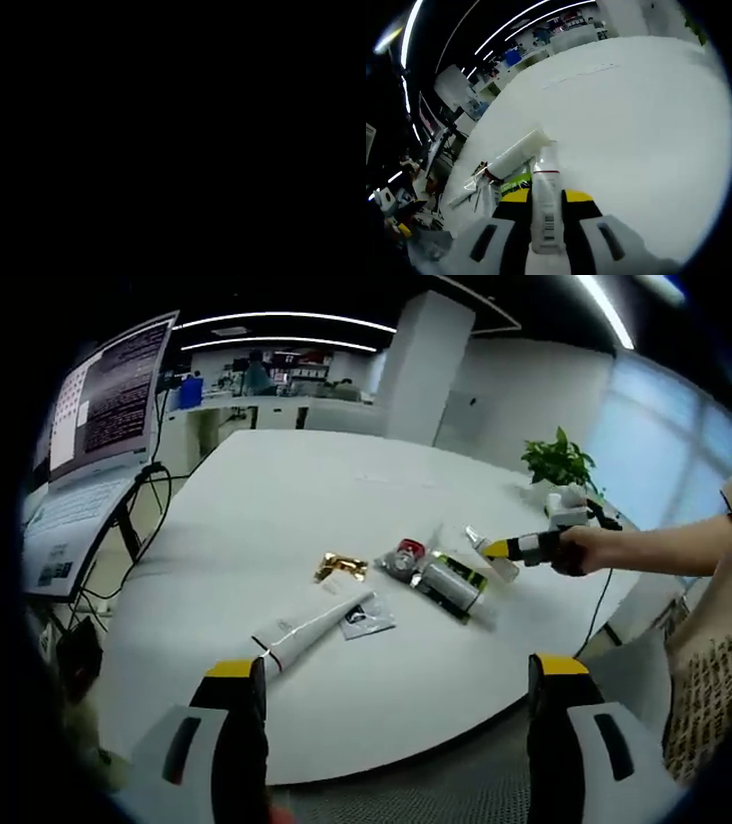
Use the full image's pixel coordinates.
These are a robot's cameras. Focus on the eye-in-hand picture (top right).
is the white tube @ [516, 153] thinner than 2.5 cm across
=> No
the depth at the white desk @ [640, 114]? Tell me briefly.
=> The white desk @ [640, 114] sits 14.9 cm from the camera.
